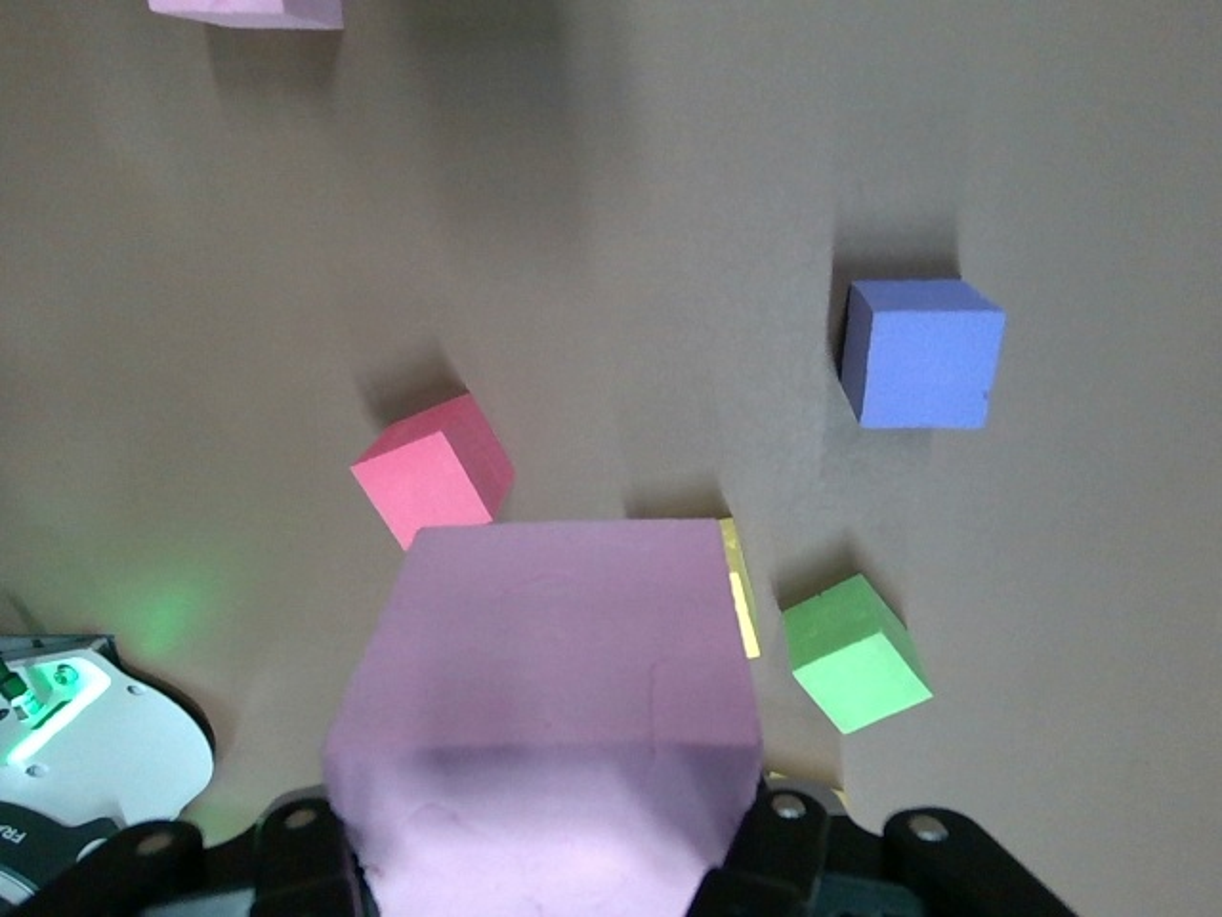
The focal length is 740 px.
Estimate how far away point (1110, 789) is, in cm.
52.3
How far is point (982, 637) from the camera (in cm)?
47.8
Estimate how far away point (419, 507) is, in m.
0.41
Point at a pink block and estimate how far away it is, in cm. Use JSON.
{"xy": [545, 690], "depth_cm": 11.9}
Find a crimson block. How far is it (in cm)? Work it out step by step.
Position in the image: (434, 472)
Edge pixels: (375, 506), (500, 444)
Size in the image = sqrt((500 - 375)^2 + (506 - 444)^2) = 140 px
Actual size ≈ 8.0 cm
Depth = focal length * actual size / size in the image = 740 * 8.0 / 140 = 42.3 cm
